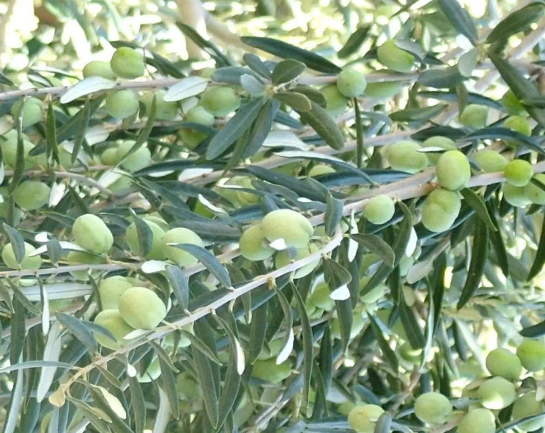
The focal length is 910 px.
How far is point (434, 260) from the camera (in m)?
0.522
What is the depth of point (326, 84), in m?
0.499
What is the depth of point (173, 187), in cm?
48.9
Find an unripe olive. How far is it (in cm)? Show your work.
Location: (287, 228)
Edges: (262, 220), (311, 234)
Span in the image = √((311 − 262)² + (234 − 220)²) = 51 px
True span ≈ 2.2 cm
Distance = focal length × true span ÷ span in the image = 910 × 2.2 ÷ 51 = 39.3 cm
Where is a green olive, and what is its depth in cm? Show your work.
Location: (141, 308)
Edges: (119, 296), (162, 319)
Span in the image = √((162 − 119)² + (319 − 296)²) = 49 px
True span ≈ 2.0 cm
Distance = focal length × true span ÷ span in the image = 910 × 2.0 ÷ 49 = 37.1 cm
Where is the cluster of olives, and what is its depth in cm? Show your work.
Location: (280, 240)
Edges: (242, 234), (318, 247)
Span in the image = √((318 − 242)² + (247 − 234)²) = 77 px
True span ≈ 3.3 cm
Distance = focal length × true span ÷ span in the image = 910 × 3.3 ÷ 77 = 39.0 cm
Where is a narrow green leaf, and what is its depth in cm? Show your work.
Location: (305, 345)
Edges: (292, 282), (307, 406)
Span in the image = √((307 − 292)² + (406 − 282)²) = 125 px
True span ≈ 5.7 cm
Distance = focal length × true span ÷ span in the image = 910 × 5.7 ÷ 125 = 41.5 cm
